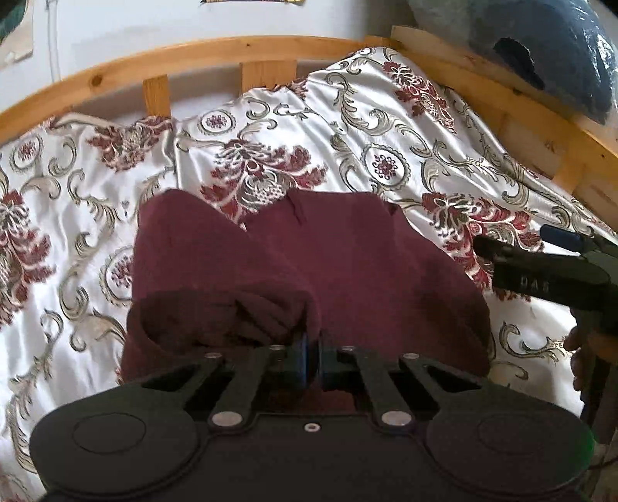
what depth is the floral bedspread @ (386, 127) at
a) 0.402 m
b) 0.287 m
a)
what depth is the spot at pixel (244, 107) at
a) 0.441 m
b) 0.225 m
a)
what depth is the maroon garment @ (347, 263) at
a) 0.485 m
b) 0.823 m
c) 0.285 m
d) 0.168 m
c)
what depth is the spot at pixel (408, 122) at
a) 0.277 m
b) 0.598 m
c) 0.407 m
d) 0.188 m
c)
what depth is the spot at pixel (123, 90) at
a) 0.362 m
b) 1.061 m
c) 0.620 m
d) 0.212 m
a)
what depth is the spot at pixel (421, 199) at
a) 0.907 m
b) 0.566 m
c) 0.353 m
c)
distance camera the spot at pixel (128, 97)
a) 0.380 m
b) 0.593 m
a)
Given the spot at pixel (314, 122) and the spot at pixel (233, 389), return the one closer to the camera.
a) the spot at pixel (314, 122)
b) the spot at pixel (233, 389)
b)
